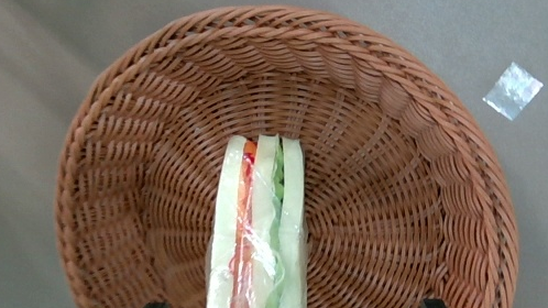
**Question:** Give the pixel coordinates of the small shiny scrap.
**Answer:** (512, 89)

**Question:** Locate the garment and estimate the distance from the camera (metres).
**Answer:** I can't tell, because I don't see any garment.

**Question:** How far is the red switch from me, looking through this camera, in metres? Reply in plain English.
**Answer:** I don't see any red switch in this image.

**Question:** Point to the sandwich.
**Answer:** (258, 265)

